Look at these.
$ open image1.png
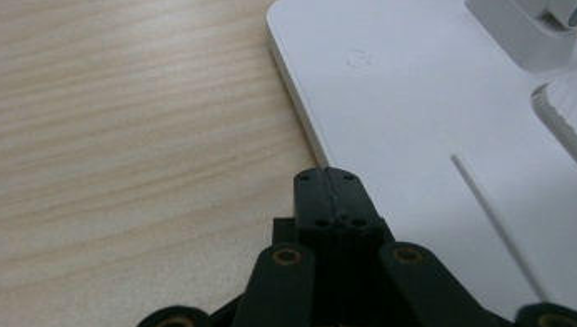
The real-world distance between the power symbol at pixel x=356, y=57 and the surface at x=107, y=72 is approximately 94 millimetres.
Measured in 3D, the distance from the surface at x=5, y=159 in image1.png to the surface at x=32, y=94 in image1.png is 28 millimetres.
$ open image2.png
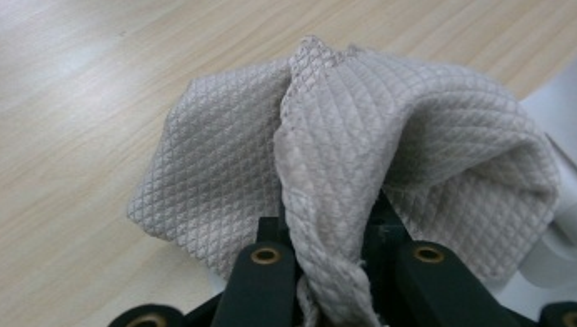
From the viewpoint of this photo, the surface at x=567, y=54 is 160 millimetres away.
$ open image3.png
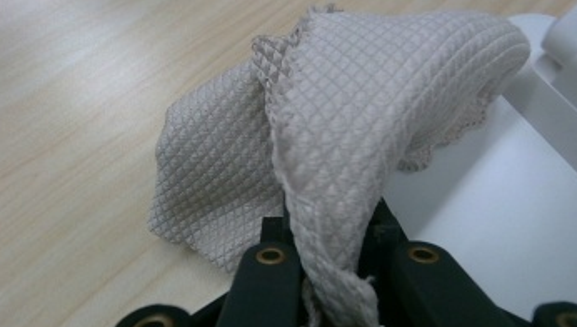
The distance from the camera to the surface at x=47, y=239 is 144 millimetres.
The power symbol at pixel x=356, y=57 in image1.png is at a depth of 122 millimetres.
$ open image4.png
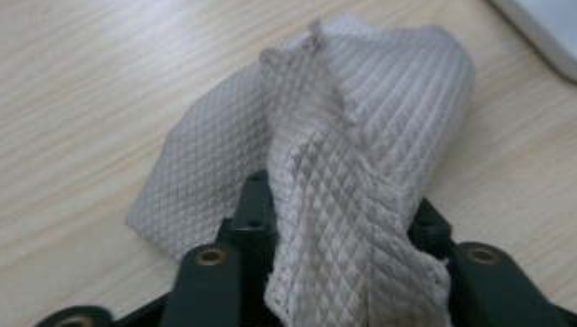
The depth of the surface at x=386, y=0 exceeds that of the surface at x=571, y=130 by 46 millimetres.
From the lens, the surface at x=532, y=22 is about 146 millimetres away.
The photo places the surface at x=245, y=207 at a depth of 83 millimetres.
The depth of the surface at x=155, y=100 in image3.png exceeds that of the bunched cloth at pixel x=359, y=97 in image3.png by 90 millimetres.
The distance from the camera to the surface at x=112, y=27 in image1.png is 155 millimetres.
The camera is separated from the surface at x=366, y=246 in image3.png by 79 millimetres.
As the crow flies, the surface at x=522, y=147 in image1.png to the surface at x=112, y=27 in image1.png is 159 millimetres.
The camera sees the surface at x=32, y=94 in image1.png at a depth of 133 millimetres.
